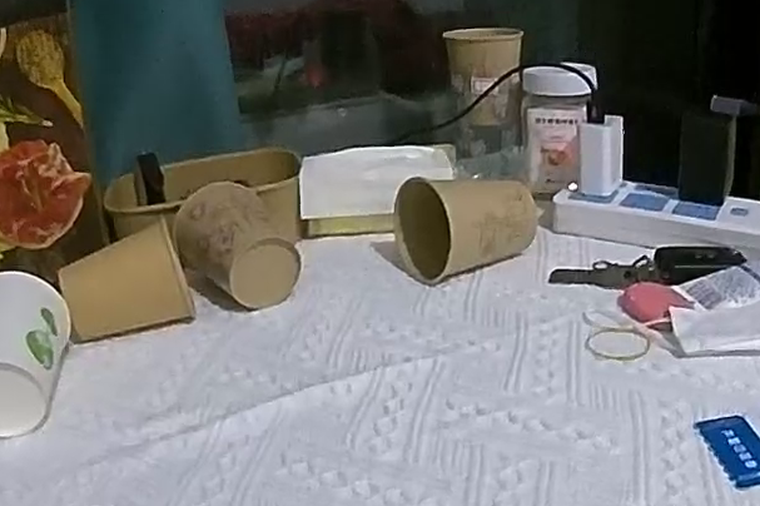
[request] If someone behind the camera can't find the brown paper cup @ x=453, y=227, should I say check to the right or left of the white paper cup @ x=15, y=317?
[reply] right
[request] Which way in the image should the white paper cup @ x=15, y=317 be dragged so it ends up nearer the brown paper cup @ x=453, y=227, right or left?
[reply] right
